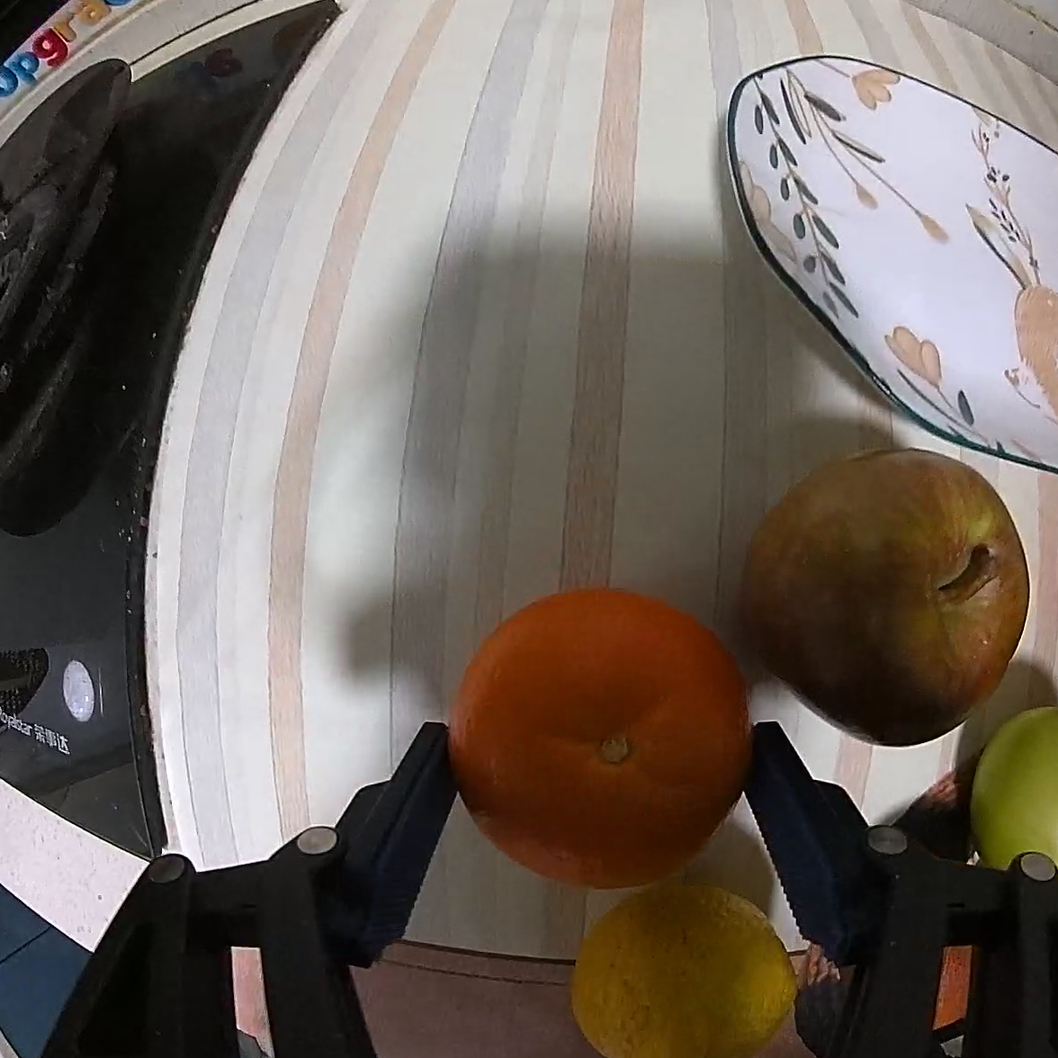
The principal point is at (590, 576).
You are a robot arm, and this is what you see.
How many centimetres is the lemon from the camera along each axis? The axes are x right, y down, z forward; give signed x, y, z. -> (1.9, 8.7, 9.7)
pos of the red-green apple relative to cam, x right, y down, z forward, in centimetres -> (5.1, 0.2, 8.8)
